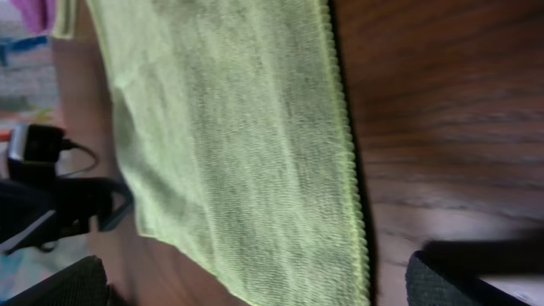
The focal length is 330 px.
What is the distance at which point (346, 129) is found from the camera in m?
0.107

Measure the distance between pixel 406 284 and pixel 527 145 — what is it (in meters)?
0.048

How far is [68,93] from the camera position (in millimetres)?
696

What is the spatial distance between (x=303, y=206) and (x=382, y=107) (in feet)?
0.168

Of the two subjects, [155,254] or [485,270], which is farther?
[155,254]

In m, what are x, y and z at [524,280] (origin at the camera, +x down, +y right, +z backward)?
(0.028, 0.056, -0.074)

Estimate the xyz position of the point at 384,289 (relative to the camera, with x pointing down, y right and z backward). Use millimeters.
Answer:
(44, 36, -105)

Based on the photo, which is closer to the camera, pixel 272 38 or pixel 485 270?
pixel 485 270

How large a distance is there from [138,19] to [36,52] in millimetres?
1122

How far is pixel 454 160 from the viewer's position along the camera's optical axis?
0.270 feet

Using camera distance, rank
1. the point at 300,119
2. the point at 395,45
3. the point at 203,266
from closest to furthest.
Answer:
the point at 395,45
the point at 300,119
the point at 203,266

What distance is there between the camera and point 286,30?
0.399 ft

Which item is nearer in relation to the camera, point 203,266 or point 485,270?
point 485,270

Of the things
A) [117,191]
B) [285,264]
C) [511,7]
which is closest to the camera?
[511,7]

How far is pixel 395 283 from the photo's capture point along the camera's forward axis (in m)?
0.101

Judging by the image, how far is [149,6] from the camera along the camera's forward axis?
0.220 m

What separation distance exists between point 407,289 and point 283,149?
66mm

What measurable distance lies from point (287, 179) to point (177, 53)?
0.113m

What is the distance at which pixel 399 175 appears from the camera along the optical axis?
0.095 metres

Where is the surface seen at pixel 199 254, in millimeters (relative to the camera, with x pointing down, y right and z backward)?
(69, -49, -216)

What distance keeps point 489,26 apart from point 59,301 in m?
0.115

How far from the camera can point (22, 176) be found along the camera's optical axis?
0.314 meters

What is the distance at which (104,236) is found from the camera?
59.1 cm
